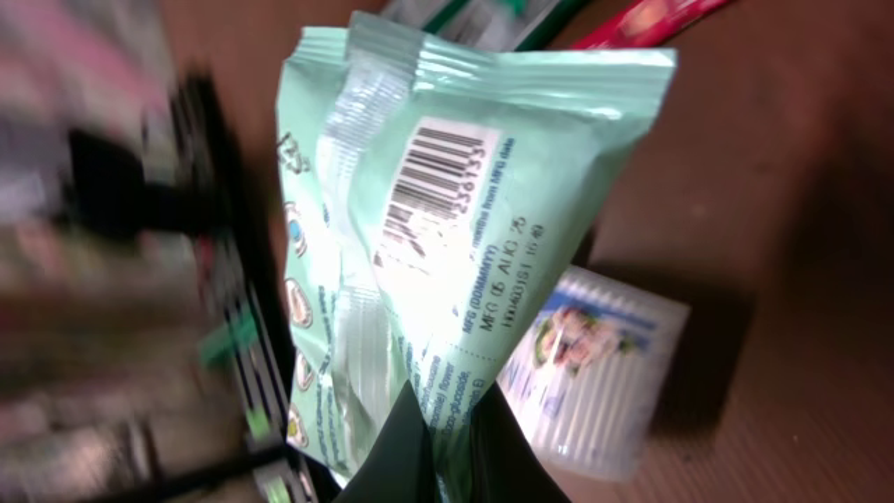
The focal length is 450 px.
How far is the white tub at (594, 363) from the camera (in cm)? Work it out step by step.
Real span ≈ 8.5 cm
Edge pixels: (552, 463), (616, 281)
Apparent span = √((616 - 552)² + (463 - 281)²) = 193 px
Depth = focal length · real span / apparent span = 450 · 8.5 / 193 = 19.8 cm
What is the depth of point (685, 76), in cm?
25.0
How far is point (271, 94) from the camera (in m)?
0.47
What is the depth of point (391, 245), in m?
0.09
